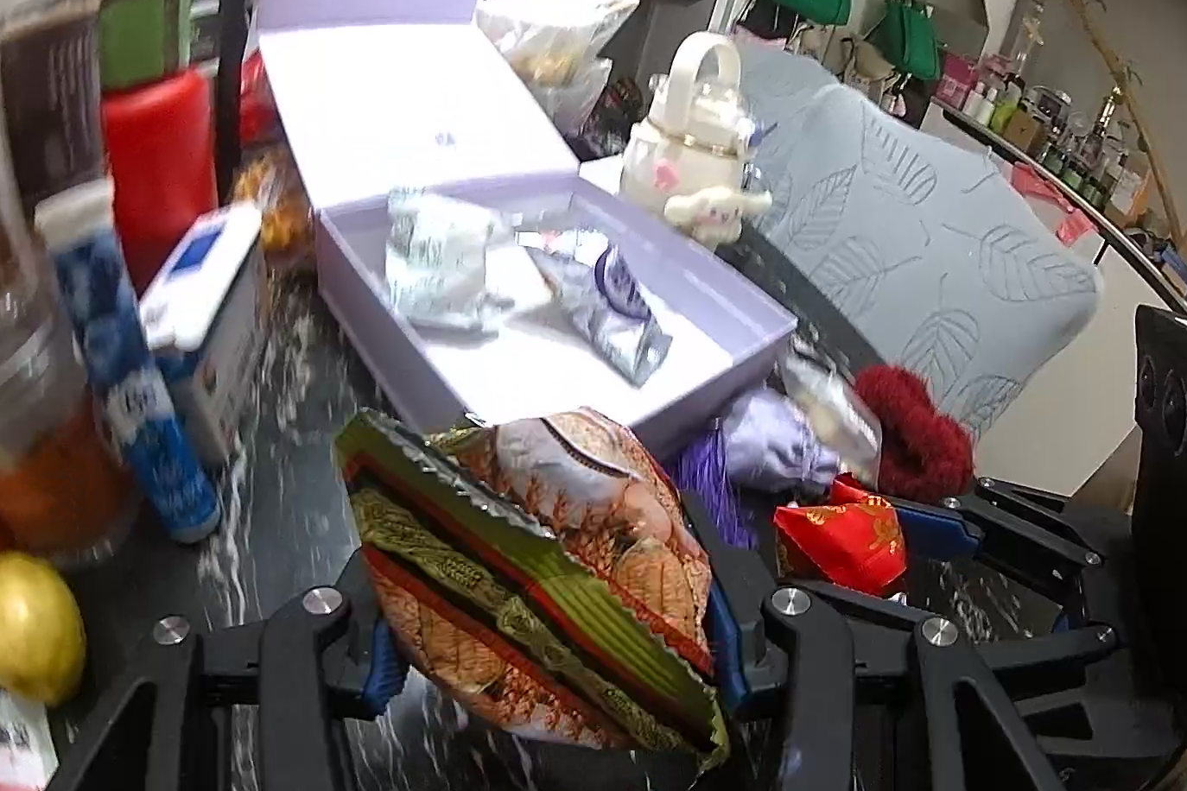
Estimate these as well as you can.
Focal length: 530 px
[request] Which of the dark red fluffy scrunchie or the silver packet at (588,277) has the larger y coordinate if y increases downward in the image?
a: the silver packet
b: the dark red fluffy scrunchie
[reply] b
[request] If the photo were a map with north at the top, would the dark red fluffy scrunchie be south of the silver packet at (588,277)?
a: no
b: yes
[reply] b
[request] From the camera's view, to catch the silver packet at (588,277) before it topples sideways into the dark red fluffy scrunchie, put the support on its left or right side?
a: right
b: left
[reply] a
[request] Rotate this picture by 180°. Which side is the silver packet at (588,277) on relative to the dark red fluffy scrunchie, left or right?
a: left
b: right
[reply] b
